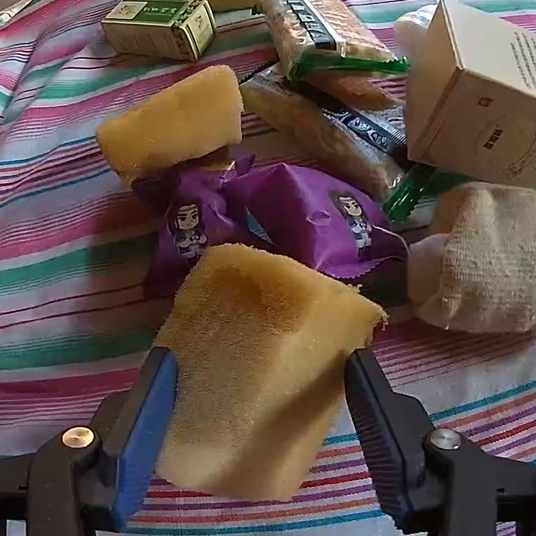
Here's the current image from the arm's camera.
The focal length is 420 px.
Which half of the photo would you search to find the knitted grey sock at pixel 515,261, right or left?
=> Right
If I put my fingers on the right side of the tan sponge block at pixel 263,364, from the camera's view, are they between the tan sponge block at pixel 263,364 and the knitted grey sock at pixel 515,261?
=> Yes
